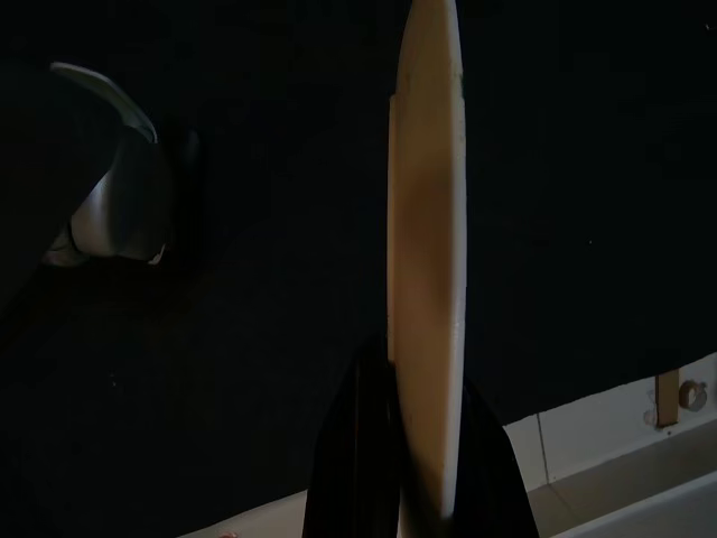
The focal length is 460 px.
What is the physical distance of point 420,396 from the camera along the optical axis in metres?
0.072

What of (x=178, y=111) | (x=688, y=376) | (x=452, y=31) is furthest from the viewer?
(x=688, y=376)

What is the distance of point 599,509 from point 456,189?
852 millimetres

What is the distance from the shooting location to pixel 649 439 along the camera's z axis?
785mm

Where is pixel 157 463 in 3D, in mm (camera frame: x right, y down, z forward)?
(-288, 286, 642)

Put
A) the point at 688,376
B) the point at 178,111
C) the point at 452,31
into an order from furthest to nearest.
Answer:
the point at 688,376
the point at 178,111
the point at 452,31

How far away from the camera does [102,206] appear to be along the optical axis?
0.904 feet

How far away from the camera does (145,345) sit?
0.603 m

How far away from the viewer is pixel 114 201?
283 millimetres

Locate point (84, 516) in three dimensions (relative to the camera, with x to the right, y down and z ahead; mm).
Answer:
(-395, 363, 646)

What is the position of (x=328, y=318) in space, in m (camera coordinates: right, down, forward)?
(-0.043, 0.077, 0.632)

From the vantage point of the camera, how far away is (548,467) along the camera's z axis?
2.496 ft

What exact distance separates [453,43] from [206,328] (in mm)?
598

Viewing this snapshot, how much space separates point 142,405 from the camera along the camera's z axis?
0.620 m

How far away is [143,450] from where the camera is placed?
2.082ft

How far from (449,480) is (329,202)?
55.1 cm

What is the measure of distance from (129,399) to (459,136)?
675mm

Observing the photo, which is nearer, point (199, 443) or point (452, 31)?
point (452, 31)

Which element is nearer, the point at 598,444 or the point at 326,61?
the point at 326,61

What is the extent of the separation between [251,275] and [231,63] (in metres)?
0.266

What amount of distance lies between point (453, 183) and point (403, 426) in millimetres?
43

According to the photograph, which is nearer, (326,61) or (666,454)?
(326,61)

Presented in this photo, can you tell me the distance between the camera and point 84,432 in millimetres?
619
